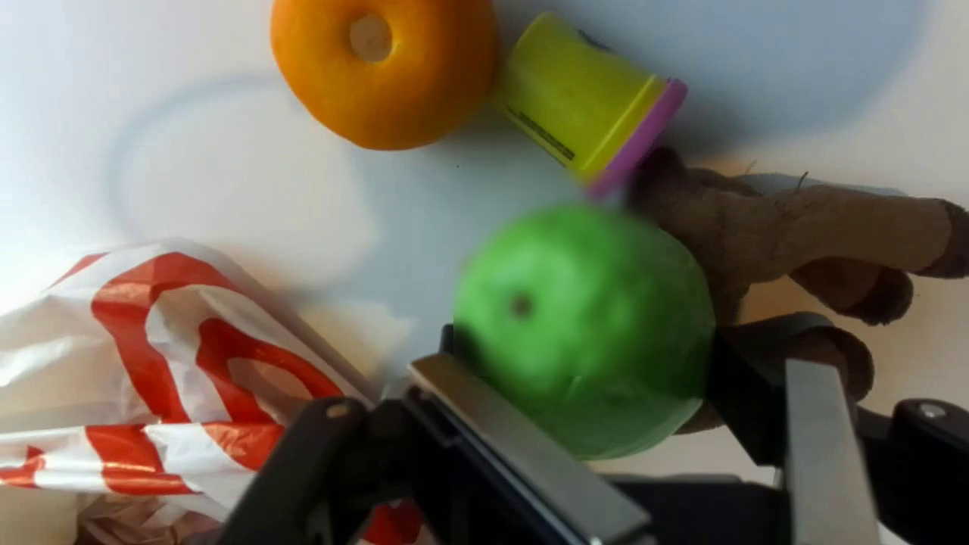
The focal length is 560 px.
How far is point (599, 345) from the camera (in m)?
0.125
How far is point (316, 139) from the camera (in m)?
0.231
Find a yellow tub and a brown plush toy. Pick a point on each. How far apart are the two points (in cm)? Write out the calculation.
Yellow tub: at (567, 98), depth ≈ 18.4 cm
Brown plush toy: at (795, 226), depth ≈ 17.2 cm
Difference across the image ≈ 8.1 cm
Depth difference = 18.4 - 17.2 = 1.2 cm
Straight-line distance = sqrt(difference across the image^2 + depth difference^2) = sqrt(8.1^2 + 1.2^2) = 8.2 cm
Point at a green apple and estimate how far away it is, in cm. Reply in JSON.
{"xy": [583, 317], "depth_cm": 12.6}
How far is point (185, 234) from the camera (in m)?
0.249
